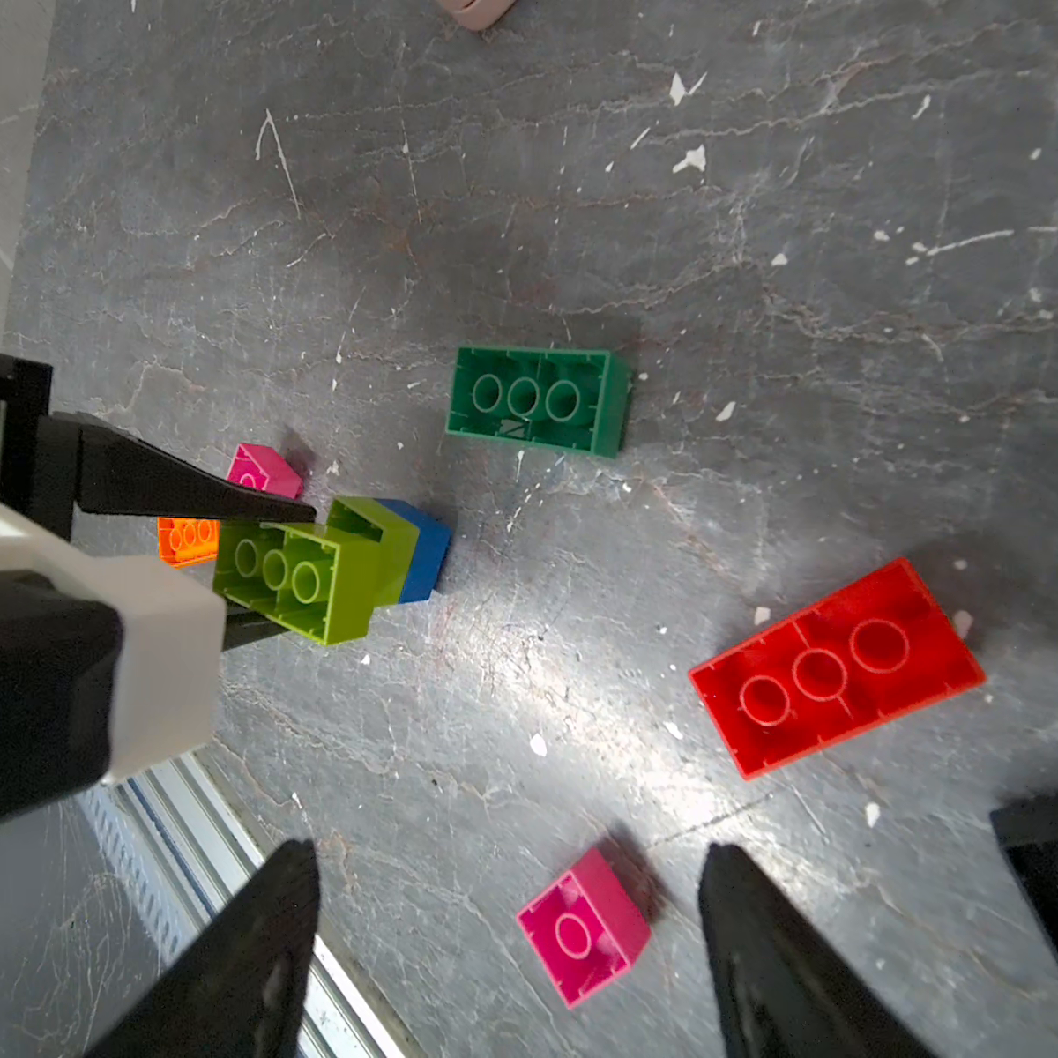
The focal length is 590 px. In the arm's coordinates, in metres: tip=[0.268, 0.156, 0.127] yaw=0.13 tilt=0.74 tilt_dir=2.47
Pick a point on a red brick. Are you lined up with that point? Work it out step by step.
Red brick: at (832, 668)
Going straight down, the gripper lands at: (717, 708)
Error right in the picture ≈ 0.036 m
Error up in the picture ≈ 0.020 m
Picture right, in the arm's axes = (cos(yaw), sin(yaw)) = (cos(0.13), sin(0.13)) = (0.992, 0.130)
Picture up, in the arm's axes = (-sin(yaw), cos(yaw)) = (-0.130, 0.992)
Move = error right × picture right + error up × picture up = 0.036 × (0.992, 0.130) + 0.020 × (-0.130, 0.992) = (0.033, 0.025) m
Target = tip + move = (0.268, 0.156) + (0.033, 0.025) = (0.301, 0.181) m
Length of the move = √(0.033² + 0.025²) = 0.041 m
Lined up (within 0.02 m)? 0.041 ≥ 0.02, so no
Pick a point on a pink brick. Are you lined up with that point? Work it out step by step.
Pink brick: at (581, 927)
Going straight down, the gripper lands at: (717, 708)
Error right in the picture ≈ -0.044 m
Error up in the picture ≈ -0.073 m
Picture right, in the arm's axes = (cos(yaw), sin(yaw)) = (cos(0.13), sin(0.13)) = (0.992, 0.130)
Picture up, in the arm's axes = (-sin(yaw), cos(yaw)) = (-0.130, 0.992)
Move = error right × picture right + error up × picture up = -0.044 × (0.992, 0.130) + (-0.073) × (-0.130, 0.992) = (-0.034, -0.078) m
Target = tip + move = (0.268, 0.156) + (-0.034, -0.078) = (0.234, 0.078) m
Length of the move = √((-0.034)² + (-0.078)²) = 0.085 m
Lined up (within 0.02 m)? 0.085 ≥ 0.02, so no
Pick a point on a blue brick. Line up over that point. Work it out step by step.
Blue brick: at (426, 558)
Going straight down, the gripper lands at: (717, 708)
Error right in the picture ≈ -0.115 m
Error up in the picture ≈ 0.046 m
Picture right, in the arm's axes = (cos(yaw), sin(yaw)) = (cos(0.13), sin(0.13)) = (0.992, 0.130)
Picture up, in the arm's axes = (-sin(yaw), cos(yaw)) = (-0.130, 0.992)
Move = error right × picture right + error up × picture up = -0.115 × (0.992, 0.130) + 0.046 × (-0.130, 0.992) = (-0.120, 0.031) m
Target = tip + move = (0.268, 0.156) + (-0.120, 0.031) = (0.148, 0.187) m
Length of the move = √((-0.120)² + 0.031²) = 0.124 m
Already lined up (within 0.02 m)? 0.124 ≥ 0.02, so no
